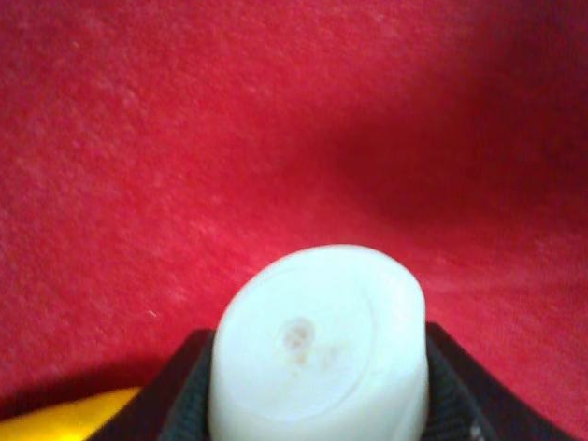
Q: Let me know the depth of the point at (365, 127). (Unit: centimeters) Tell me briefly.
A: Somewhere near 22.0 cm.
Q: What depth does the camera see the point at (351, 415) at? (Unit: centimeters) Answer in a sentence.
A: The point at (351, 415) sits about 9.3 cm away.
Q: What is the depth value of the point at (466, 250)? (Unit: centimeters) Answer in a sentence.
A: I'd say 22.9 cm.
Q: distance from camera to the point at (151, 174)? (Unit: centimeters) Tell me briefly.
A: Maybe 21.5 cm.
